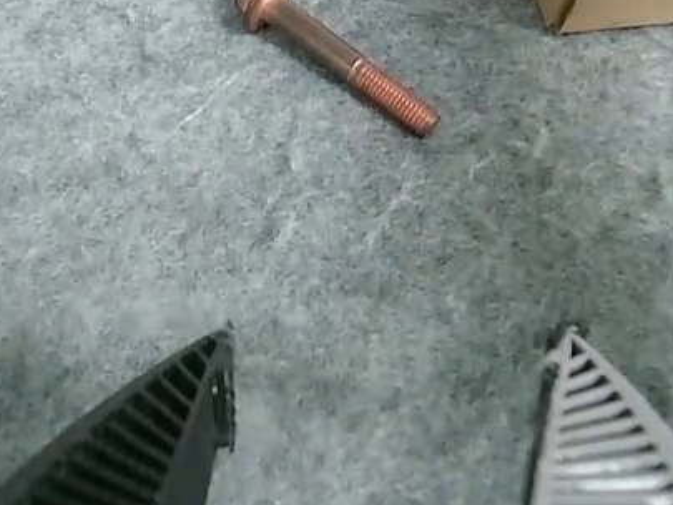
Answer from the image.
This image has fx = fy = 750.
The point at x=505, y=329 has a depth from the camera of 20.0 cm.
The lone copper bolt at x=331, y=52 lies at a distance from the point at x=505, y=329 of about 9.9 cm.
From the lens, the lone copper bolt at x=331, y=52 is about 23.1 cm away.
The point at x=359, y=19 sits 24.9 cm from the camera.
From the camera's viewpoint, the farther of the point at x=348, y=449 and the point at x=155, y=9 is the point at x=155, y=9.
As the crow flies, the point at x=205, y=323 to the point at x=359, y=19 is 11.9 cm.
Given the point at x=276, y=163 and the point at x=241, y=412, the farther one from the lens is the point at x=276, y=163.
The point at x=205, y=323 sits 19.4 cm from the camera.
